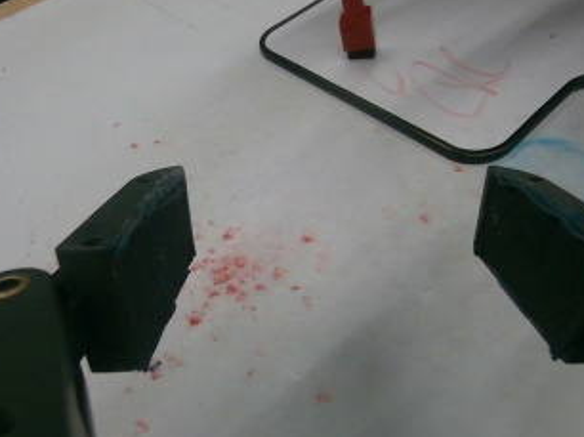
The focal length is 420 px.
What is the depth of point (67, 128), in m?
0.228
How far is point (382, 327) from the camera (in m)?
0.137
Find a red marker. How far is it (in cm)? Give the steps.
Pixel: (355, 25)
Opposite edges: (340, 24), (373, 24)
Size in the image = 373 − 340 = 33 px
Actual size ≈ 1.6 cm
Distance from the camera = focal length × actual size / size in the image = 420 × 1.6 / 33 = 20.4 cm
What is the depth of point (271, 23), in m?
0.262
